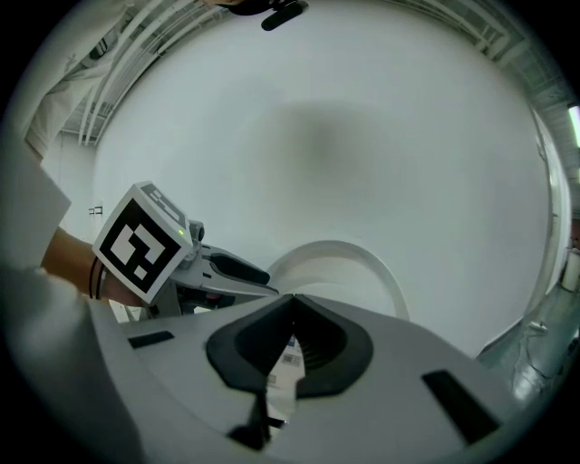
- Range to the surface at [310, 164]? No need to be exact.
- Its depth is about 31 cm.
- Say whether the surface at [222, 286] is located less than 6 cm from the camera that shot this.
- No.
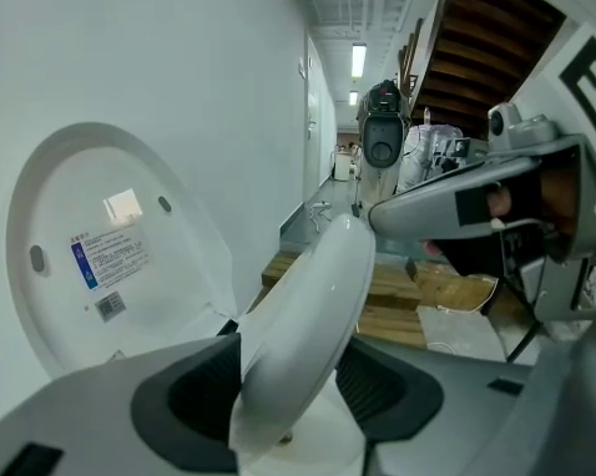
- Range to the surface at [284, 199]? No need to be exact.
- Its depth is about 152 cm.
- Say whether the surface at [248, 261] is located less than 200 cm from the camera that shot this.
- Yes.
